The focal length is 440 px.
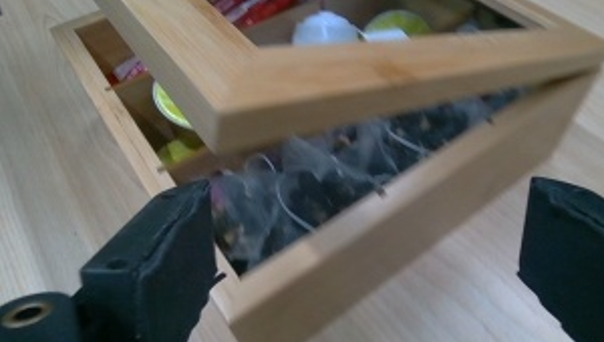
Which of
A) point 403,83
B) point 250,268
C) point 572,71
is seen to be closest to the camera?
point 403,83

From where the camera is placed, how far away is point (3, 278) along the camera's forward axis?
0.843ft

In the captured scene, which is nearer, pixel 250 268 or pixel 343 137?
pixel 250 268

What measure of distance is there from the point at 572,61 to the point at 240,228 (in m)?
0.18

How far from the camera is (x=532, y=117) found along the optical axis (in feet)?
0.68

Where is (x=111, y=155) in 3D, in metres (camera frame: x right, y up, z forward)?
(-0.130, 0.010, 0.308)

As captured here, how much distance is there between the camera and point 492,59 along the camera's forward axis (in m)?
0.18

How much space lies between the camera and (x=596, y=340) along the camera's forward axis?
71mm

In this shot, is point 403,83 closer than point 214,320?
Yes

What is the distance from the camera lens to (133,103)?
0.25m

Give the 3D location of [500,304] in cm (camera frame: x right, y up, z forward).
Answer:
(10.5, -7.1, 22.4)

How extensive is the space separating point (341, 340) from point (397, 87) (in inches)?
5.33

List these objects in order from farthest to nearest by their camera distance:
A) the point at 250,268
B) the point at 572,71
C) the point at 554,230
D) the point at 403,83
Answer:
the point at 572,71, the point at 250,268, the point at 403,83, the point at 554,230

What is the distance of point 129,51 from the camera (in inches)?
11.91

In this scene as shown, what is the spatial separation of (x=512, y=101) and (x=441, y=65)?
87 mm

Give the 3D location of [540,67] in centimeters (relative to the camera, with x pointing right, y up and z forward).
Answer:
(10.8, 4.7, 19.1)

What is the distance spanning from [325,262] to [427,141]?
83mm

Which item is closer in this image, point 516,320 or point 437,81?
point 437,81

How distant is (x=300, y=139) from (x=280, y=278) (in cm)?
7.8

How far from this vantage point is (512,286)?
22.9cm

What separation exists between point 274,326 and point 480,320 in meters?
0.11

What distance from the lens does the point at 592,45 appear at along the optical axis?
0.21 m

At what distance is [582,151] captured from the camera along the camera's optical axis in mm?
282
